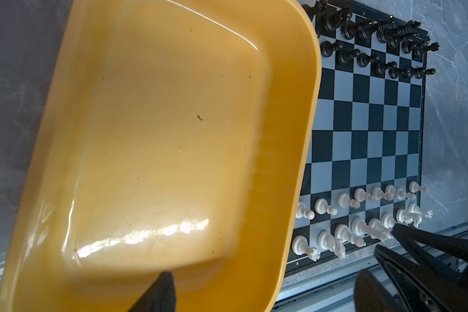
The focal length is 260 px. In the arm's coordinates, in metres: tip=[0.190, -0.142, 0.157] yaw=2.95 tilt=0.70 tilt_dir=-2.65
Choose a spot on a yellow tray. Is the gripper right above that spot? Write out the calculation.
Yellow tray: pixel (163, 183)
Where the gripper would land: (167, 198)
Gap right in the picture ≈ -0.003 m
Gap up in the picture ≈ 0.012 m
Picture right, in the arm's axes = (cos(yaw), sin(yaw)) = (cos(2.95), sin(2.95)) = (-0.982, 0.190)
Picture up, in the arm's axes = (-sin(yaw), cos(yaw)) = (-0.190, -0.982)
Move = gap right * picture right + gap up * picture up = -0.003 * (-0.982, 0.190) + 0.012 * (-0.190, -0.982) = (0.001, -0.012) m
Goal = tip + move = (0.190, -0.142) + (0.001, -0.012) = (0.191, -0.154) m
Distance to move = sqrt(0.001^2 + (-0.012)^2) = 0.012 m
Lined up (within 0.02 m)? 0.012 < 0.02, so yes
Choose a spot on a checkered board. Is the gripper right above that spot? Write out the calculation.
Checkered board: pixel (367, 128)
Where the gripper would land: (167, 198)
Gap right in the picture ≈ 0.240 m
Gap up in the picture ≈ 0.052 m
Picture right, in the arm's axes = (cos(yaw), sin(yaw)) = (cos(2.95), sin(2.95)) = (-0.982, 0.190)
Picture up, in the arm's axes = (-sin(yaw), cos(yaw)) = (-0.190, -0.982)
Move = gap right * picture right + gap up * picture up = 0.240 * (-0.982, 0.190) + 0.052 * (-0.190, -0.982) = (-0.246, -0.005) m
Goal = tip + move = (0.190, -0.142) + (-0.246, -0.005) = (-0.056, -0.147) m
Distance to move = sqrt((-0.246)^2 + (-0.005)^2) = 0.246 m
Lined up (within 0.02 m)? 0.246 >= 0.02, so no
